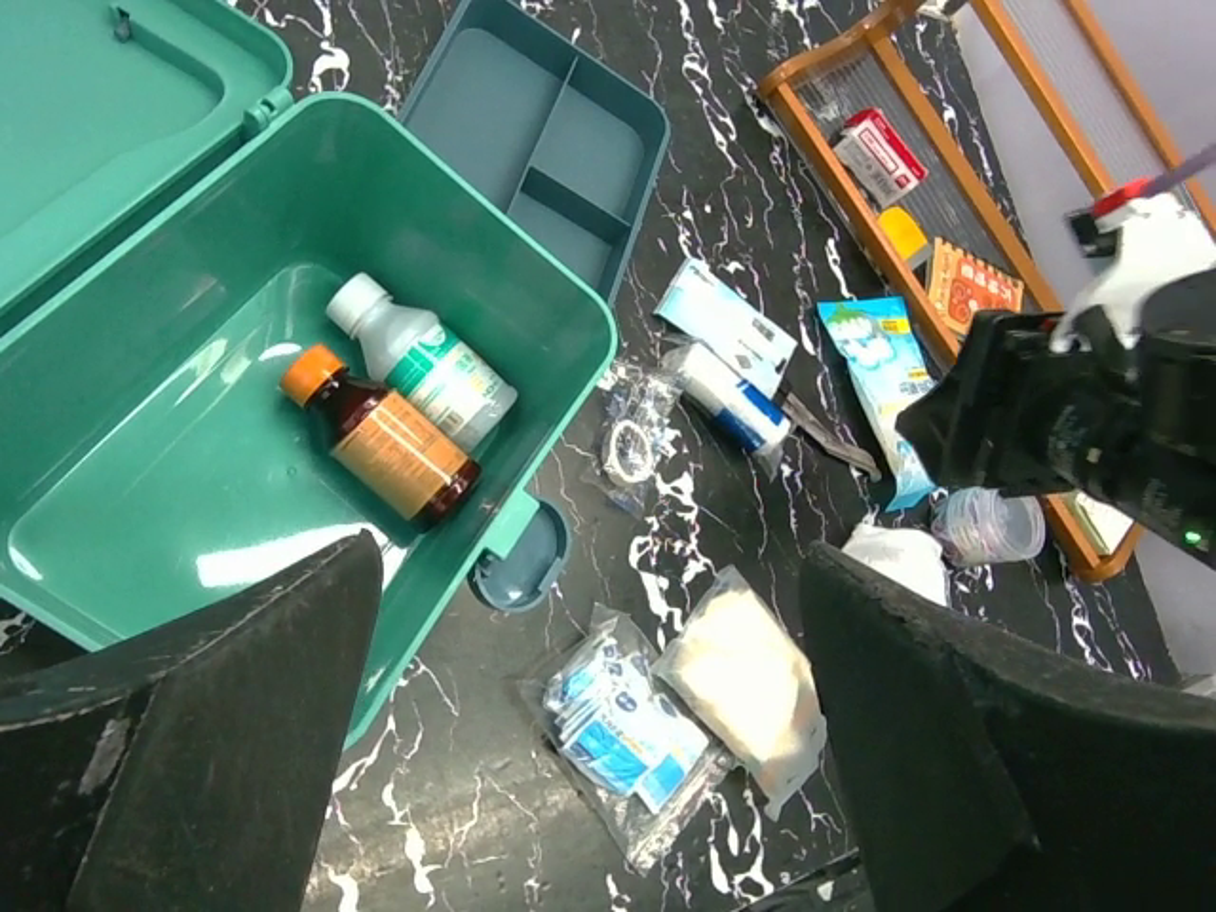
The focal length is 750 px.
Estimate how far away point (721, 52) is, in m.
0.600
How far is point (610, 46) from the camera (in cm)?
54.4
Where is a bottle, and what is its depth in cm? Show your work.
Position in the image: (377, 436)
Endpoints: (296, 361), (455, 506)
Apparent span = √((455 - 296)² + (506 - 361)²) = 215 px
Real span ≈ 9.9 cm
Depth = focal length × real span / apparent span = 750 × 9.9 / 215 = 34.5 cm
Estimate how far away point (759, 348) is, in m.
0.517
